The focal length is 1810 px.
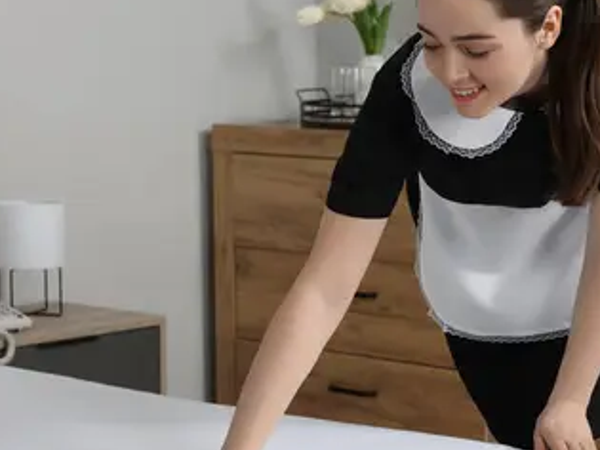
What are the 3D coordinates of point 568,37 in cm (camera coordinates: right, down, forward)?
(33, -23, 223)

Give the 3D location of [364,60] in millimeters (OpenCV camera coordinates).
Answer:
(163, -414, 4537)

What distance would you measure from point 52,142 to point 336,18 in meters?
0.87

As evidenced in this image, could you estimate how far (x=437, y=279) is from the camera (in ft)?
8.35

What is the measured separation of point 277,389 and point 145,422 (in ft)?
1.57

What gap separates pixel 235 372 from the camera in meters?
4.62

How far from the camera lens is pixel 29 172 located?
4226 mm

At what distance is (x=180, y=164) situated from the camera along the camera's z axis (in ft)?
15.0

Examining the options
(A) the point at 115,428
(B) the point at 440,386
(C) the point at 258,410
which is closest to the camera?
(C) the point at 258,410

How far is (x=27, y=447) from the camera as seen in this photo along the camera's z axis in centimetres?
242

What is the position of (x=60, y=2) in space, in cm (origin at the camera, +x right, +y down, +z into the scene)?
(-56, -52, 427)

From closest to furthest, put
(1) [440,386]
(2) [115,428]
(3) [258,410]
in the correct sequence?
(3) [258,410], (2) [115,428], (1) [440,386]

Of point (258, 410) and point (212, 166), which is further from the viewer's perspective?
point (212, 166)

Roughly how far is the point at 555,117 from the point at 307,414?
227cm

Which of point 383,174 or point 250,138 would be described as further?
point 250,138

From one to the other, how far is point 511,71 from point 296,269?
2.34m

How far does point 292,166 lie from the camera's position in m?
4.41

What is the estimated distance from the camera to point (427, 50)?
2.14 metres

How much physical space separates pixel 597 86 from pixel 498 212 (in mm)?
294

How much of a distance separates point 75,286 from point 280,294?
51 centimetres

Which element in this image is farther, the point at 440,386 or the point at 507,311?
the point at 440,386

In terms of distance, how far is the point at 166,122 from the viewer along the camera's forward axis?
4.53 metres

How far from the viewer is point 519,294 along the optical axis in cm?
247
